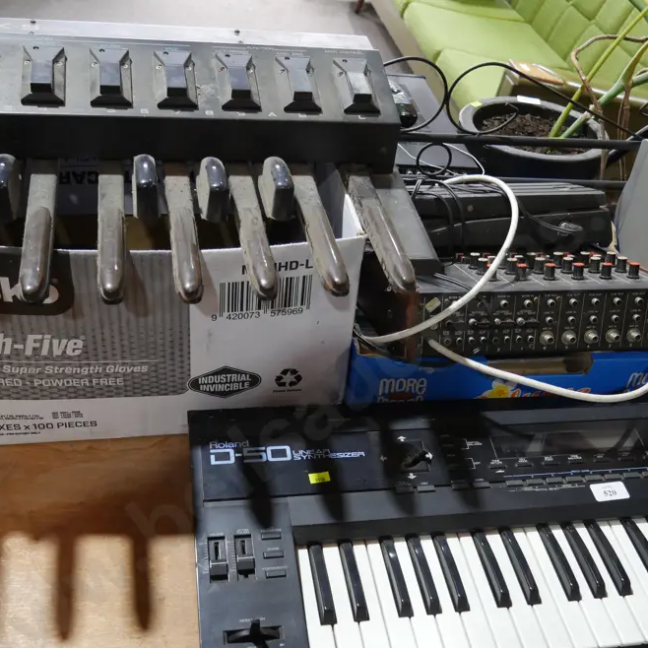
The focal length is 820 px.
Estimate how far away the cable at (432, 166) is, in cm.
117.1
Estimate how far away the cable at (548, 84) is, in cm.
119.4
